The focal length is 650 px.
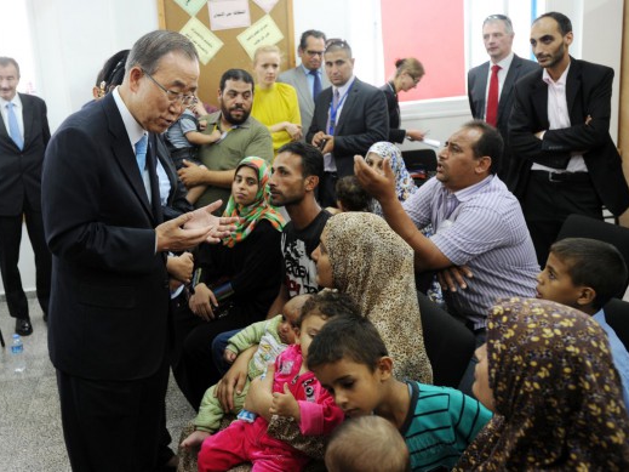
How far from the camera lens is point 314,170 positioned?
290 centimetres

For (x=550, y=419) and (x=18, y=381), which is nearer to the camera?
(x=550, y=419)

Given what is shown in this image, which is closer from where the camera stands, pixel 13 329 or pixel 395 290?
pixel 395 290

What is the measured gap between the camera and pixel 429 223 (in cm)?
290

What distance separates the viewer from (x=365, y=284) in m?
2.07

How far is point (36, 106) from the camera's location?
453cm

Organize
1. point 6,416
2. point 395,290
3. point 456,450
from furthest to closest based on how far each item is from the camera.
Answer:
point 6,416 → point 395,290 → point 456,450

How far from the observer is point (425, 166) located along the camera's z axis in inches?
191

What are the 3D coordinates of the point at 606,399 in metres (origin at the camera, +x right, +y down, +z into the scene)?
(0.53, 0.29, 1.18)

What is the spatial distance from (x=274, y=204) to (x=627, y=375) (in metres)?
1.66

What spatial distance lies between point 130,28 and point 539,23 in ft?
10.4

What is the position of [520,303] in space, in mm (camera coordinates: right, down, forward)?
(417, 137, 1327)

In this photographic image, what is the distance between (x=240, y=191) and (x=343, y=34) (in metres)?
2.90

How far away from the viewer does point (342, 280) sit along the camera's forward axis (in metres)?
2.14

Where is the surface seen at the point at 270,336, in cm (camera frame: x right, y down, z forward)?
(-16, 38, 245)

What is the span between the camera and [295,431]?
191 cm

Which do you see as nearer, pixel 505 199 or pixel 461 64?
pixel 505 199

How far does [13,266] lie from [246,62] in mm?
2385

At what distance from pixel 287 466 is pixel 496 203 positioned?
3.92 ft

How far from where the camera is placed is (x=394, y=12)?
571 cm

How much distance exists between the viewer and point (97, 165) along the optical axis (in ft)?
5.43

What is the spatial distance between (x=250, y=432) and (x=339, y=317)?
1.87ft

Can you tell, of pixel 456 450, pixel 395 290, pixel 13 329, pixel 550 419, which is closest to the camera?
pixel 550 419
